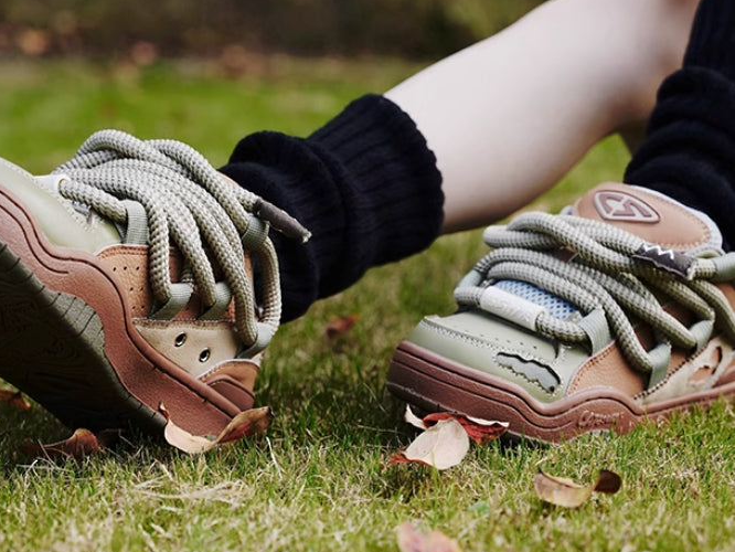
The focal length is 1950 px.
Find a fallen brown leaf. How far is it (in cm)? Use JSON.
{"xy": [225, 436], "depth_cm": 119.9}
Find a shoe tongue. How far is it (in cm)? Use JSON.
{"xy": [650, 216], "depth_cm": 123.6}
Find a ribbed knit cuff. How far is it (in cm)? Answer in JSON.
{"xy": [345, 195], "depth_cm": 126.5}
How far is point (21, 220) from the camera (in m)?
1.092
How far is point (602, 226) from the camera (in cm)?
123.0
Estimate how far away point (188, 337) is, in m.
1.184
